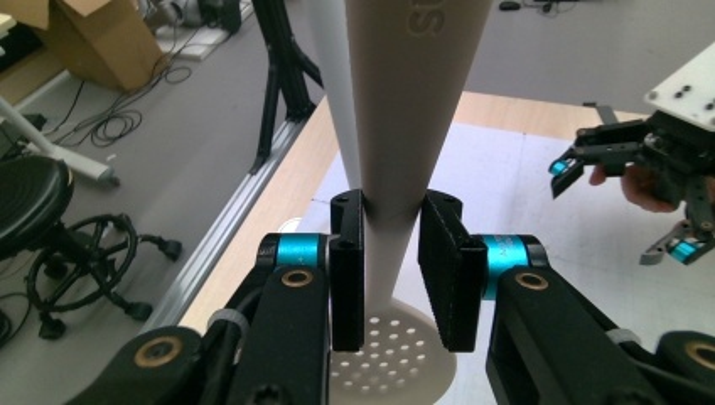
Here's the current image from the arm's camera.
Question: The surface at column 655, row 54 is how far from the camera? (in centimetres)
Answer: 159.8

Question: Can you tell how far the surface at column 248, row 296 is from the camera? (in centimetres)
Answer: 7.2

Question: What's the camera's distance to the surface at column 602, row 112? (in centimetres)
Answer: 55.6

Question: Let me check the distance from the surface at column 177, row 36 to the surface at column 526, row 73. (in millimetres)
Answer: 1875

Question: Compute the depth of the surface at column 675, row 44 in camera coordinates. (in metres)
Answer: 1.619

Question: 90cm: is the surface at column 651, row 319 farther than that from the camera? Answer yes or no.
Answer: No.

